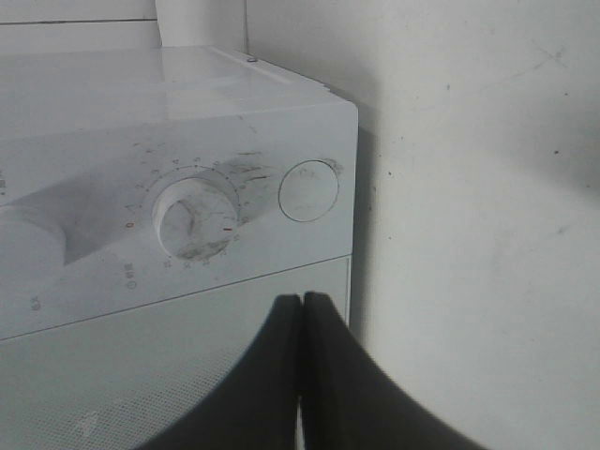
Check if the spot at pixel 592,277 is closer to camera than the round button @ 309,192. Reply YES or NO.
YES
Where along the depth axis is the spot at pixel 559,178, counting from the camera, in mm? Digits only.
162
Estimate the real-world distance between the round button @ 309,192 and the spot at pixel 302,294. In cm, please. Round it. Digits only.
7
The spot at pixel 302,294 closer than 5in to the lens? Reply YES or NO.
NO
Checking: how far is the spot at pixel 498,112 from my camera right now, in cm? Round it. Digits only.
18
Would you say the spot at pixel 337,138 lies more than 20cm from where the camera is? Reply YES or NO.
YES
